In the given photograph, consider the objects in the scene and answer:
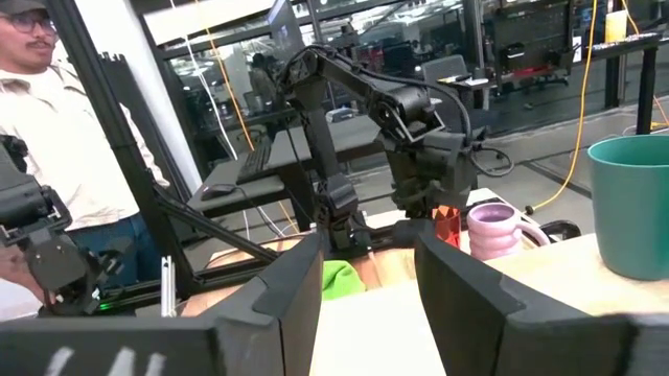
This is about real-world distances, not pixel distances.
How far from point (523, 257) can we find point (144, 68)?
3.89m

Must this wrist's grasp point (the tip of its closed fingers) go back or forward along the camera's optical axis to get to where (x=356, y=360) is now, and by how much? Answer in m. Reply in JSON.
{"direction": "forward", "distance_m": 0.203}

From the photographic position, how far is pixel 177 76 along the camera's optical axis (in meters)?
3.52

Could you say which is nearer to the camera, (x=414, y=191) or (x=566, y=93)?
(x=414, y=191)

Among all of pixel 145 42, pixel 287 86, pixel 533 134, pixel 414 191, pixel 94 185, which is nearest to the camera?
pixel 414 191

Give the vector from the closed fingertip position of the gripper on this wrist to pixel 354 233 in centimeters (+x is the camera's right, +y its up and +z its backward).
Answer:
(2.1, -8.4, -65.5)

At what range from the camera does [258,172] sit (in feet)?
4.35

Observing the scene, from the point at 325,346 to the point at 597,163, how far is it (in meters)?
0.31

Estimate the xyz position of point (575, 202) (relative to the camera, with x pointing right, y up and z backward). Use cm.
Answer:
(170.5, -10.3, -244.5)

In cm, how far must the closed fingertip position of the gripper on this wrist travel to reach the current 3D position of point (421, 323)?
26.6

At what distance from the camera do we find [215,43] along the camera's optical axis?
344.3 centimetres

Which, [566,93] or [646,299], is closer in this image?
[646,299]

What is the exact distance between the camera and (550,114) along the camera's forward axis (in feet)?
12.37

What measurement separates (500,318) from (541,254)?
39.2 cm

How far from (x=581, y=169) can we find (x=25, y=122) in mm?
3545

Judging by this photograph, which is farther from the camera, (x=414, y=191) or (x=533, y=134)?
(x=533, y=134)

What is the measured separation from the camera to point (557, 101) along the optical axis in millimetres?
3741

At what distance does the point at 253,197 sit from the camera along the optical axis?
3.877 feet

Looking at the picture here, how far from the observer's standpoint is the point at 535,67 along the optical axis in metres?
2.29

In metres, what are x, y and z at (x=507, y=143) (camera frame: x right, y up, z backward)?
(1.890, 0.504, -3.834)

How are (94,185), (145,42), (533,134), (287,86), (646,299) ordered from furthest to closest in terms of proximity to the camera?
1. (533,134)
2. (145,42)
3. (94,185)
4. (287,86)
5. (646,299)

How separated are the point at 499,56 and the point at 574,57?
1.732 feet

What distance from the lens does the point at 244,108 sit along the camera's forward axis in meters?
3.66

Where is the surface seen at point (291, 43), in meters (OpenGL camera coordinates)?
(-0.195, 0.568, -1.327)

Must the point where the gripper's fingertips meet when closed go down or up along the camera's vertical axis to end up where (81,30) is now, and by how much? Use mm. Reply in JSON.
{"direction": "up", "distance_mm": 289}

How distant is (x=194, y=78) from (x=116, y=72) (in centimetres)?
69.7

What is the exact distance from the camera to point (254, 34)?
11.362 feet
